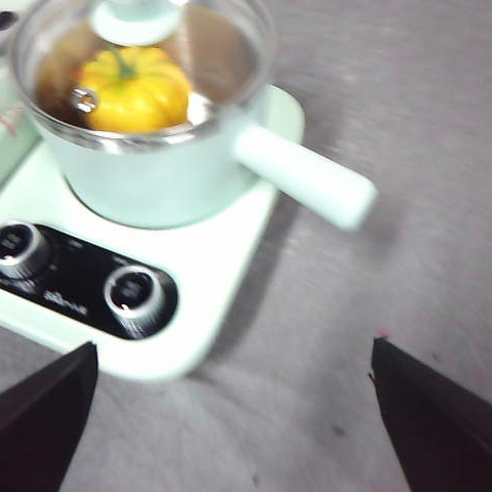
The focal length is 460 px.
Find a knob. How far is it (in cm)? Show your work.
Location: (18, 250)
Edge pixels: (0, 227), (35, 272)
Apparent span = sqrt((35 - 0)**2 + (272 - 227)**2) = 57 px
Real span ~ 3.6 cm
Depth = focal length * real span / apparent span = 460 * 3.6 / 57 = 29.1 cm
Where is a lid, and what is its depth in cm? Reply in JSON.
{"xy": [106, 69], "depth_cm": 32.3}
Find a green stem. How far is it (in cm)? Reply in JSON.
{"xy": [126, 72], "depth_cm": 31.9}
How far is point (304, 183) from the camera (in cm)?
26.1
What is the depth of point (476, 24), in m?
0.506
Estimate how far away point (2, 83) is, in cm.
33.5
